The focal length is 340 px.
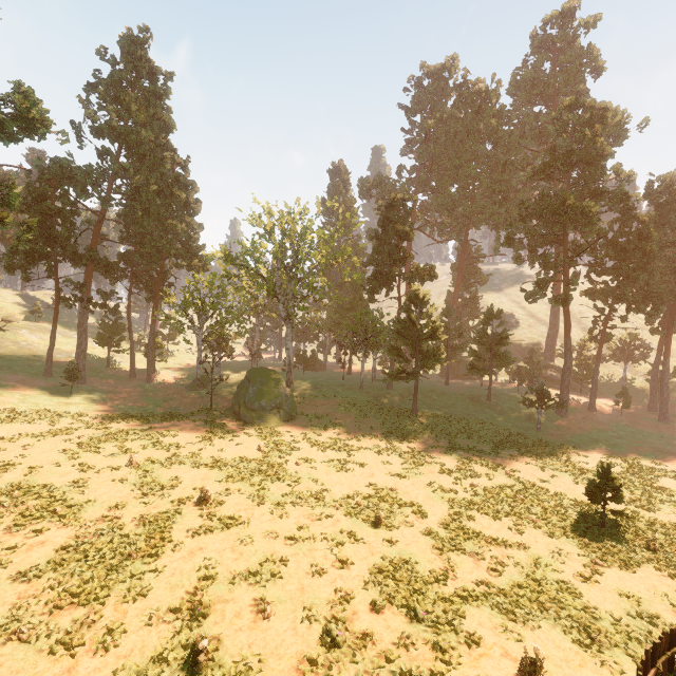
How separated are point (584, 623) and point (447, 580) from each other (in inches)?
178

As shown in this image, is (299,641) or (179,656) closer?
(179,656)

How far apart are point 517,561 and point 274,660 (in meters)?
11.3

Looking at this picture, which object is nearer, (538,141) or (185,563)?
(185,563)

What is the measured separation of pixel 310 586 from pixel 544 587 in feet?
30.2

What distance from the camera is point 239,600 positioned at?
37.8 feet

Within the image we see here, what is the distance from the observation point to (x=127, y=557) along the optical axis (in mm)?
13008

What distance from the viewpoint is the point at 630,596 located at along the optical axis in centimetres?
1305

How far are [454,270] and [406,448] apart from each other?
40.9 metres

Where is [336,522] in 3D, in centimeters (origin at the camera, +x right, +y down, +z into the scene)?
(-8, 941, 1725)

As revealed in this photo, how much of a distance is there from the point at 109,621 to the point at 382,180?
6014 cm

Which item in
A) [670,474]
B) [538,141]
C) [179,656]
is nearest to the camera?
[179,656]

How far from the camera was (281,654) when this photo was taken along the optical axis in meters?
9.67

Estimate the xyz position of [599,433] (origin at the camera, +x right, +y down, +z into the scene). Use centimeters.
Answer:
(2709, 991, 3503)

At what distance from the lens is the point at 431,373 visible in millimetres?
64125

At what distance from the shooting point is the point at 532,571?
14344 mm

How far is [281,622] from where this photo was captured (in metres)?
10.8

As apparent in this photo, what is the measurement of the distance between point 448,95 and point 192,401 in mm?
64529

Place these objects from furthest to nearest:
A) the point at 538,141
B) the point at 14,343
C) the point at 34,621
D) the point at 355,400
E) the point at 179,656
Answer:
the point at 538,141, the point at 14,343, the point at 355,400, the point at 34,621, the point at 179,656

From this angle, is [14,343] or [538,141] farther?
[538,141]

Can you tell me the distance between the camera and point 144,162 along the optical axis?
40.5 m

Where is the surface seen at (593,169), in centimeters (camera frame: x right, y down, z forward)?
(2828, -1868, 3747)

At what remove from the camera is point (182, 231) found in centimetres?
4216
